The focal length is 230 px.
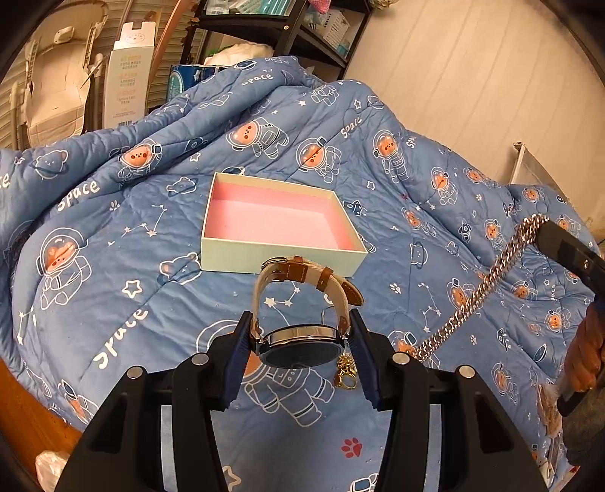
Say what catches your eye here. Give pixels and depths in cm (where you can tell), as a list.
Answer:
- open box (283, 219): 36.3 cm
- chain (492, 280)
- wristwatch (303, 346): 9.3 cm

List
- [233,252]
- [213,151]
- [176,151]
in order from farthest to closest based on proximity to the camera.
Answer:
[213,151]
[176,151]
[233,252]

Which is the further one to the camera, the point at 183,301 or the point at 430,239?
the point at 430,239

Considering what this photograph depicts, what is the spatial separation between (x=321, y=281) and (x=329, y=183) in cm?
37.1

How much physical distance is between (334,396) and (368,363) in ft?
0.463

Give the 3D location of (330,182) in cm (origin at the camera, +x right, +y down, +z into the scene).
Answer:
(6.0, -15.1, 46.5)

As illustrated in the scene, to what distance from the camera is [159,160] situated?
30.2 cm

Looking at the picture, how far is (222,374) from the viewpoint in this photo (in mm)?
70

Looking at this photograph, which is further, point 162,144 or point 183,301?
point 162,144

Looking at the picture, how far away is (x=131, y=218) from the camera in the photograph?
24.3cm

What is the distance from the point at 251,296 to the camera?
0.244 meters

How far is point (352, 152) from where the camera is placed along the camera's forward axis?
478 millimetres

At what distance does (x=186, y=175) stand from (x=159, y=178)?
51mm

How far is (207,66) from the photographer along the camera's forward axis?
0.411 meters

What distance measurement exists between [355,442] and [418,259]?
344mm

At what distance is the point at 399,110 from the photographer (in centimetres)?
108.8

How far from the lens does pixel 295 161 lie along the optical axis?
434 mm

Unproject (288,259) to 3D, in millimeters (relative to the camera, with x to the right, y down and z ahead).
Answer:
(-7, 2, 131)
